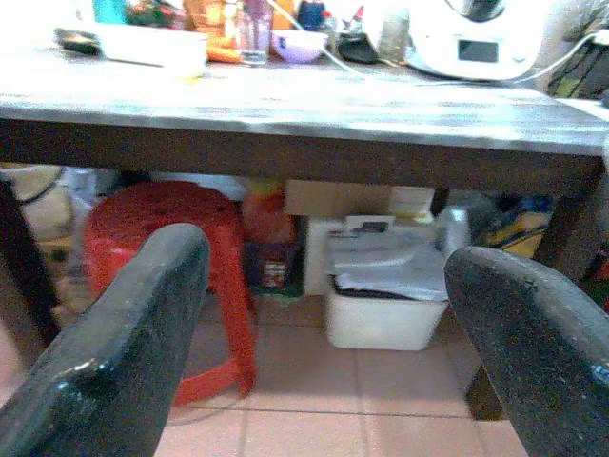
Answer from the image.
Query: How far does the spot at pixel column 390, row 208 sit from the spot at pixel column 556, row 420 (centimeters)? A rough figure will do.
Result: 109 centimeters.
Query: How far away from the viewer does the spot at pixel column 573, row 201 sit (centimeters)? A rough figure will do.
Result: 62 centimeters.
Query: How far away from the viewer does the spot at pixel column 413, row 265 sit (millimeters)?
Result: 991 millimeters.
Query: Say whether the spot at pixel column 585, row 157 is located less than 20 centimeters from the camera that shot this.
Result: No.
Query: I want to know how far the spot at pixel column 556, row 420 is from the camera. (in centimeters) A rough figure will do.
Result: 7 centimeters.
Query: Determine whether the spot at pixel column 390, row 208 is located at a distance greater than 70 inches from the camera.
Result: No.
